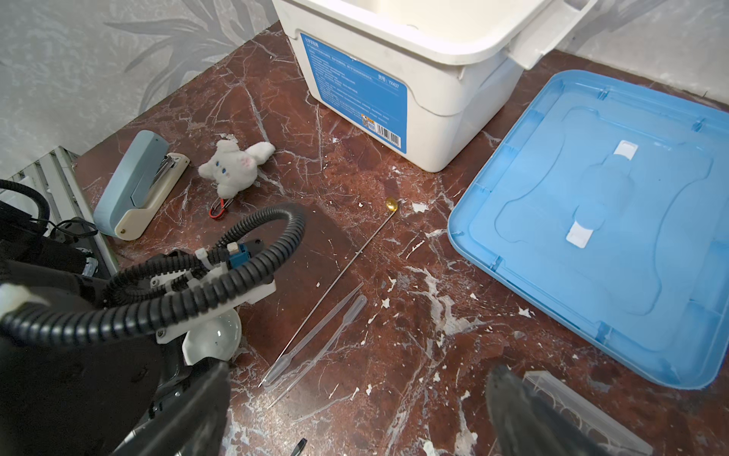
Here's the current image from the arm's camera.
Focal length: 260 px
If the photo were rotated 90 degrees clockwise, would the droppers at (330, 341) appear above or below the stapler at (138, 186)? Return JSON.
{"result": "below"}

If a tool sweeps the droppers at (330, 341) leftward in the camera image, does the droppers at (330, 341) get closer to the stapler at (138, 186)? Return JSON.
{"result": "yes"}

